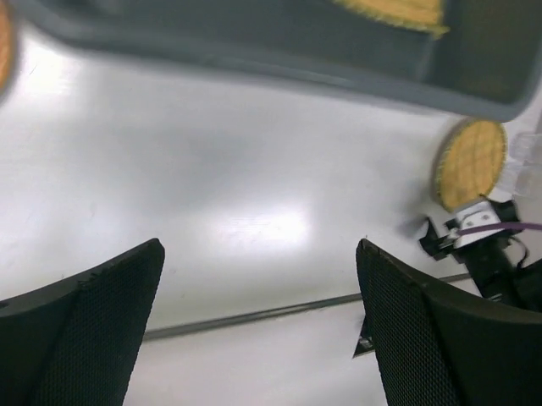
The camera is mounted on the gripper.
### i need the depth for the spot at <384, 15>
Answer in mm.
409 mm

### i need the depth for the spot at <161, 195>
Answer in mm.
376 mm

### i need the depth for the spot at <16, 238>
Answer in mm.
325 mm

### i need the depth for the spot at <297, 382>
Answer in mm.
581 mm

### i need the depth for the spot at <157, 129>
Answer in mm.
352 mm

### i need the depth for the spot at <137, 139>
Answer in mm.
346 mm

